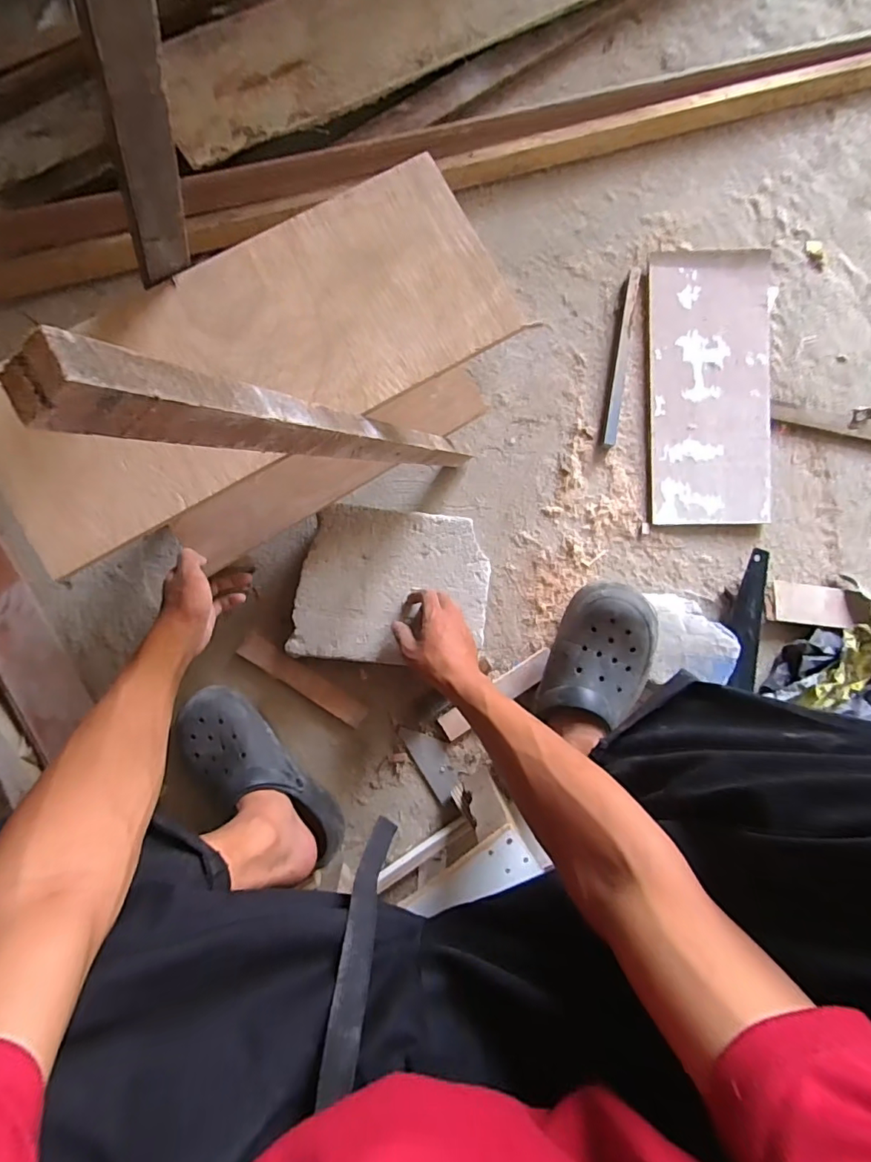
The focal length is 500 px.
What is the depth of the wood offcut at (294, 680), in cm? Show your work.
Opposite edges: (242, 641), (364, 720)
Real size: about 20.1 cm
Size in the image = sqrt((364 - 242)^2 + (720 - 641)^2) = 145 px
Depth = focal length * real size / size in the image = 500 * 20.1 / 145 = 69.3 cm
